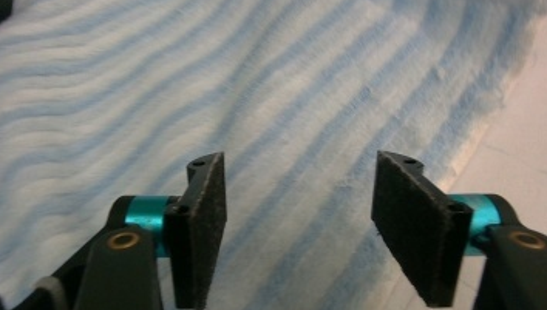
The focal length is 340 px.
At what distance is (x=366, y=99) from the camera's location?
151 mm

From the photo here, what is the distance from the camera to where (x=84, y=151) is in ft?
0.434

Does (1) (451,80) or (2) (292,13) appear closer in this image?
(1) (451,80)

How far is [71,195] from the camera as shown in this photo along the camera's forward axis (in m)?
0.123

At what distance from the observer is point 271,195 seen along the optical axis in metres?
0.126

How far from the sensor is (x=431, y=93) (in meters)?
0.155

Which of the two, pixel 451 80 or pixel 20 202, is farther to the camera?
pixel 451 80

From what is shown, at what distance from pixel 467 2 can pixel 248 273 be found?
0.611ft

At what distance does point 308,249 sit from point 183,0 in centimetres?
14.8

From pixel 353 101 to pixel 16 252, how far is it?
5.59 inches

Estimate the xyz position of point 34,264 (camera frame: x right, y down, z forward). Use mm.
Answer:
(-81, 37, 109)

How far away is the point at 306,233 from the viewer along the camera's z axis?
11.8 centimetres

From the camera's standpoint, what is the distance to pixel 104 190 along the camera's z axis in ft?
0.407

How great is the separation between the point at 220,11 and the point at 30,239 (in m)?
0.137

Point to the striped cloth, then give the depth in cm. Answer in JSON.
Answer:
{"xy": [170, 65], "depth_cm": 15.8}

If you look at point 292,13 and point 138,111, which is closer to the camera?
point 138,111

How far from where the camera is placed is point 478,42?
0.173 m

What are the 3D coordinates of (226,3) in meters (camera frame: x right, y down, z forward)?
(-0.026, -0.082, 0.183)
